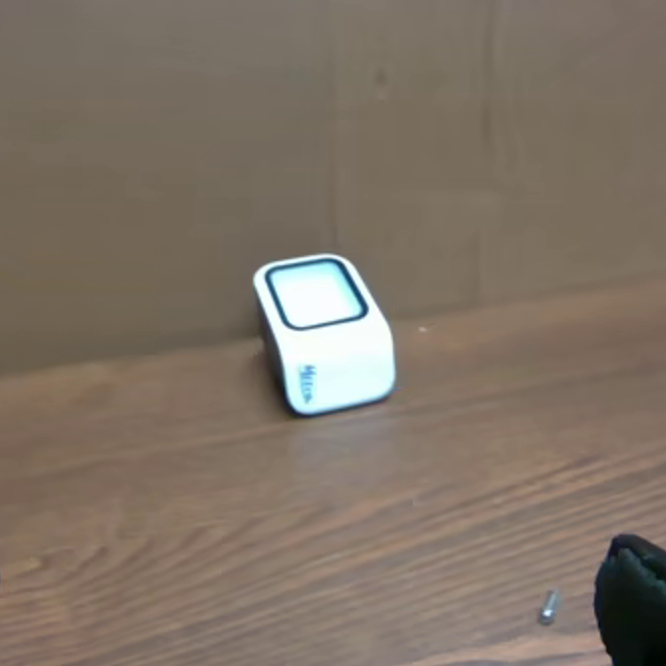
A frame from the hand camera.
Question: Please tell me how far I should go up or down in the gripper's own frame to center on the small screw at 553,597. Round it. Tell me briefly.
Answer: Move 20 cm down.

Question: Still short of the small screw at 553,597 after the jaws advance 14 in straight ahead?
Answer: No.

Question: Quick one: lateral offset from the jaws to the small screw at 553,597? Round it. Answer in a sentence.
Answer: Measured left/right from the fingertips, the small screw at 553,597 sits 14 cm to the right.

